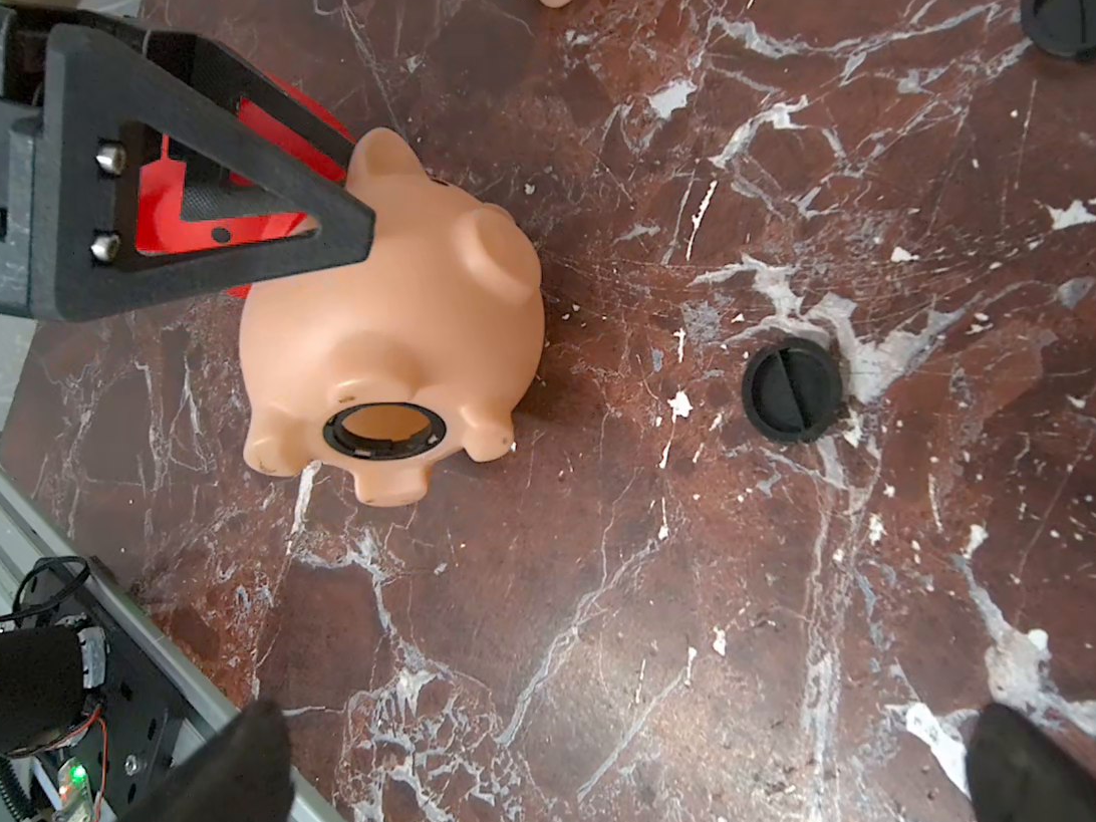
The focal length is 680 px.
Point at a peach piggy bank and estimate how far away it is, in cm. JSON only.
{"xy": [393, 349], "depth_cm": 22.5}
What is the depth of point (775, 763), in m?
0.227
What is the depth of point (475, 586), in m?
0.301
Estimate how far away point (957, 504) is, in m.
0.215
